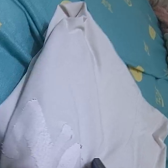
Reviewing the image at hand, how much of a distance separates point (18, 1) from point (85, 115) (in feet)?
0.54

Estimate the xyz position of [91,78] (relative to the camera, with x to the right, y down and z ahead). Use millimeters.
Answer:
(7, -5, 189)

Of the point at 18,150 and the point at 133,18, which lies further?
the point at 133,18

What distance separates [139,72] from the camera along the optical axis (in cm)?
45.1

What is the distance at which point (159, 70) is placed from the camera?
65.8 cm

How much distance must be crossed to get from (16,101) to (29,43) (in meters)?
0.08

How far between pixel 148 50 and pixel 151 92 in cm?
16.8

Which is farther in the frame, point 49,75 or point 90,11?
point 90,11

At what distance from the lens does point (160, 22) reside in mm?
977

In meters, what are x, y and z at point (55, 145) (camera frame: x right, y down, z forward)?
(-0.020, 0.042, 0.129)

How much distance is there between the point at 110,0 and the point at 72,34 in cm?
38.7

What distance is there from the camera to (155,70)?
61.0 centimetres

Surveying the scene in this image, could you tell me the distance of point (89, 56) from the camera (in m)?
0.20

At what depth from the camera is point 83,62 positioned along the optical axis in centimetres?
18.7

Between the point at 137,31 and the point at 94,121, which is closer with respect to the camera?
the point at 94,121

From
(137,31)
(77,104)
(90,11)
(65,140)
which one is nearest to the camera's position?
(65,140)

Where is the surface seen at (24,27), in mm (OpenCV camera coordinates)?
(-67, -67, 214)

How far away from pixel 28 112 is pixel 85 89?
2.49 inches

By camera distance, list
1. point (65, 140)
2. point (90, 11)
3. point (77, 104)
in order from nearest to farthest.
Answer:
point (65, 140)
point (77, 104)
point (90, 11)

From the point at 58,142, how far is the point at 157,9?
106.3 cm

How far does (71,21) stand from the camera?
0.626 feet

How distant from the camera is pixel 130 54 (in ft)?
1.46

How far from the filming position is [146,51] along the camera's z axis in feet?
1.92
